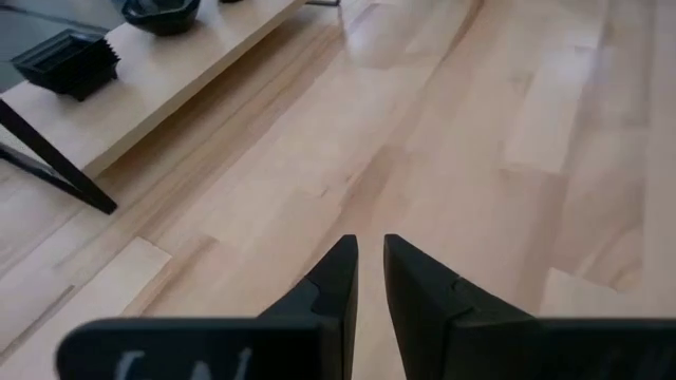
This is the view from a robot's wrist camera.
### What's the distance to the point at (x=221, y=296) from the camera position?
228 millimetres

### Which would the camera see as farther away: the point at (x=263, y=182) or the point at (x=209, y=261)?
The point at (x=263, y=182)

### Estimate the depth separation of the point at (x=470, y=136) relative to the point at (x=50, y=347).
71 millimetres

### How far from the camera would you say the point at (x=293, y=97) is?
360 millimetres

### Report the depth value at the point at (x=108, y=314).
230 millimetres

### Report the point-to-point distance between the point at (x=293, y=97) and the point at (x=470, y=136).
183 millimetres

